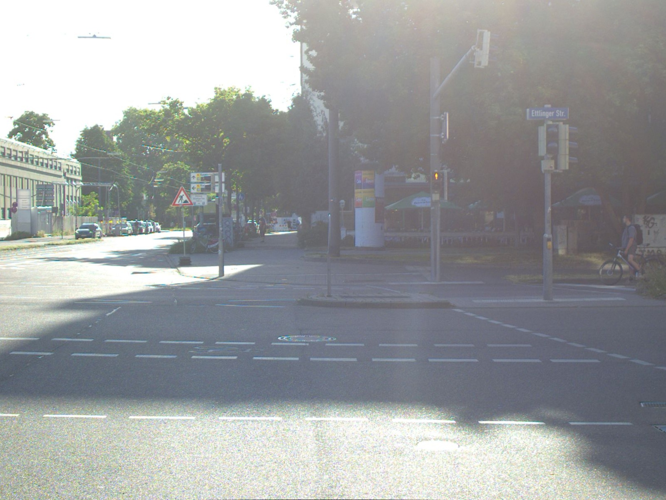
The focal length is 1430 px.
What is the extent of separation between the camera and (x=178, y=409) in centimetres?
1210

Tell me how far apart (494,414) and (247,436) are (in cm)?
253

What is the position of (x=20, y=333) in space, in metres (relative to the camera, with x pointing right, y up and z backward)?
(-4.18, -1.10, -19.02)

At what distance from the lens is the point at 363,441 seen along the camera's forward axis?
1054 centimetres

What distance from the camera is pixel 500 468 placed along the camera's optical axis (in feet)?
31.1

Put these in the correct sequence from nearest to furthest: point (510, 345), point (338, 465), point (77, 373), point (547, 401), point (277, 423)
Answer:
point (338, 465), point (277, 423), point (547, 401), point (77, 373), point (510, 345)

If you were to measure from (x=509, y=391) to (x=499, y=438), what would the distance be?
3163 mm

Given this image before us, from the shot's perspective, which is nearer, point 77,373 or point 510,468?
point 510,468

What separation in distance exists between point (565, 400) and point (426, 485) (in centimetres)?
464

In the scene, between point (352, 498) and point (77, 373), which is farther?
point (77, 373)

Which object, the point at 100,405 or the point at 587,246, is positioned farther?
the point at 587,246

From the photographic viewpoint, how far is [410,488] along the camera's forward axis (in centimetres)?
860

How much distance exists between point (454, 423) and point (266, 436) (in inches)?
69.2

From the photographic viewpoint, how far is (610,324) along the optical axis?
2124 cm

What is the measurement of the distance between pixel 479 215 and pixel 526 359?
6097 cm

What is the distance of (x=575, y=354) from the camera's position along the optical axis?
1723 cm

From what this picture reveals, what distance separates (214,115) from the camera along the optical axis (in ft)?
251

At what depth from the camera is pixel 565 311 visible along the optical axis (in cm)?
2356

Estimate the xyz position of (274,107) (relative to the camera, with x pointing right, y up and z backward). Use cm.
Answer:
(-308, 751, -7569)

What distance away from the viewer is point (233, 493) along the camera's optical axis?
8314 mm

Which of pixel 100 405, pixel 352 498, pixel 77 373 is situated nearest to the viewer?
pixel 352 498

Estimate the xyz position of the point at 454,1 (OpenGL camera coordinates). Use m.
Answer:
(3.93, 7.99, -46.25)

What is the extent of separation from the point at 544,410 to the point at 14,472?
205 inches
